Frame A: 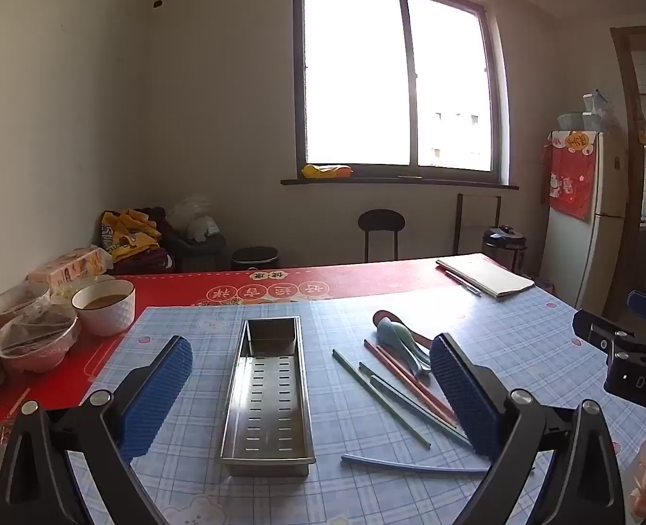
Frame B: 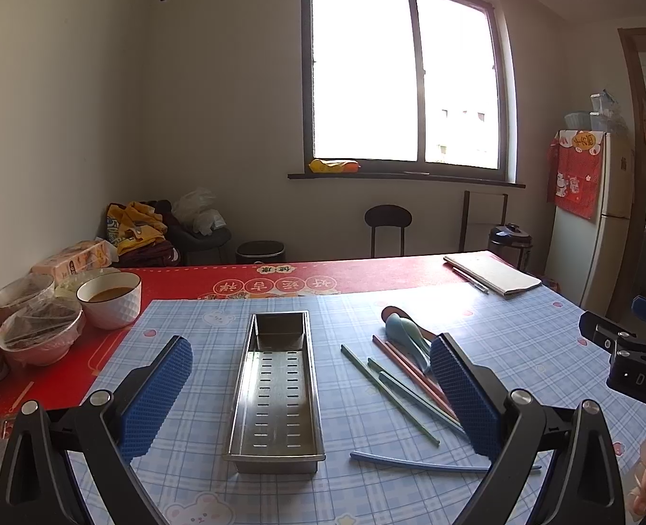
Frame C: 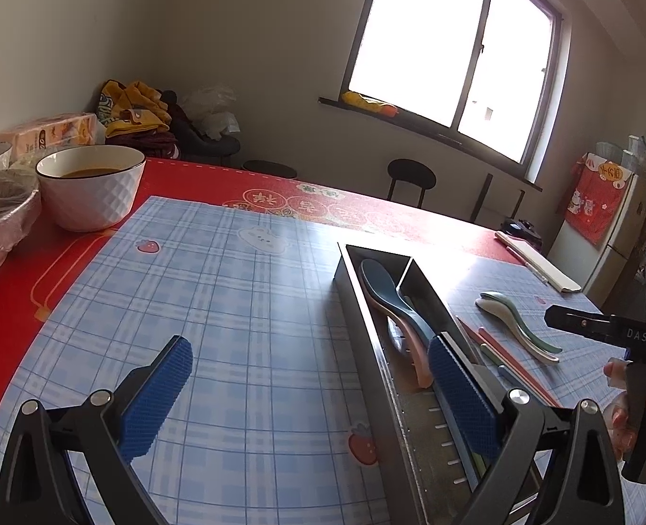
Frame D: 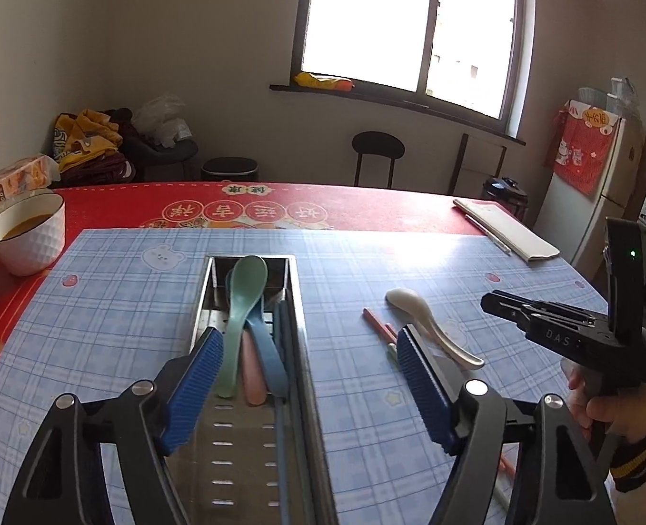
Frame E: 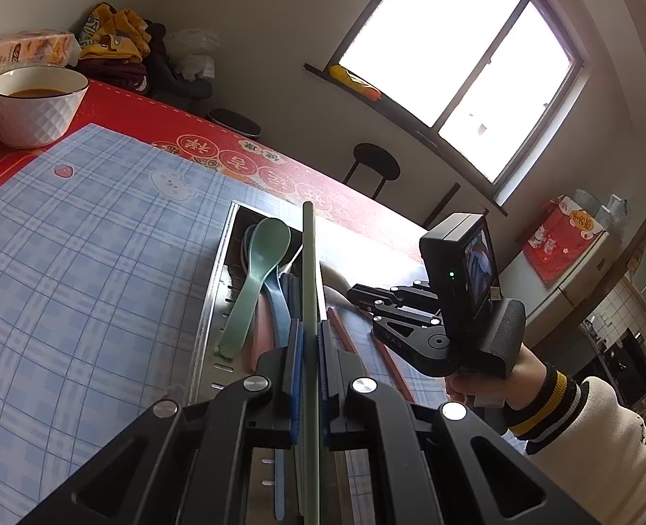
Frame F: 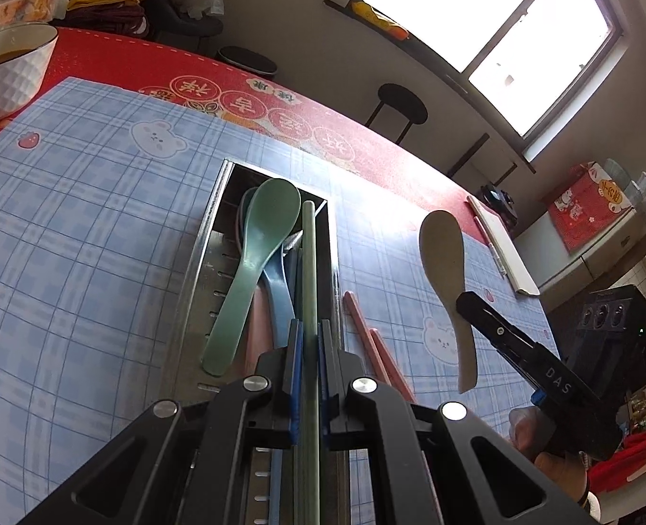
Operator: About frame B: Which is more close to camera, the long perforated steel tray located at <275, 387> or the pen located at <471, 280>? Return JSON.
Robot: {"answer": "long perforated steel tray"}
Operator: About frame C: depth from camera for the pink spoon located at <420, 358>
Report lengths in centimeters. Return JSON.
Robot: {"answer_cm": 21.7}
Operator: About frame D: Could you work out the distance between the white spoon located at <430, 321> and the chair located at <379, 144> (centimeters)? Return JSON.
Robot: {"answer_cm": 112.2}
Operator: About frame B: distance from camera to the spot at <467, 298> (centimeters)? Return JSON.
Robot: {"answer_cm": 59.8}
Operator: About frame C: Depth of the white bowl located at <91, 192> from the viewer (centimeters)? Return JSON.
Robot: {"answer_cm": 22.1}
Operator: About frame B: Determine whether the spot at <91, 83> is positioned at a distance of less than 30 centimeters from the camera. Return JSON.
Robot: {"answer": false}
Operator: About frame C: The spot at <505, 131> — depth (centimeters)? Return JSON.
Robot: {"answer_cm": 148.6}
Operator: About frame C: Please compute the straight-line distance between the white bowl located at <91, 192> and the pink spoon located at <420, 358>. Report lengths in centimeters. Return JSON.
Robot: {"answer_cm": 34.3}
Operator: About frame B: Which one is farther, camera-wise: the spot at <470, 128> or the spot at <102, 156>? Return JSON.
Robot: {"answer": "spot at <470, 128>"}
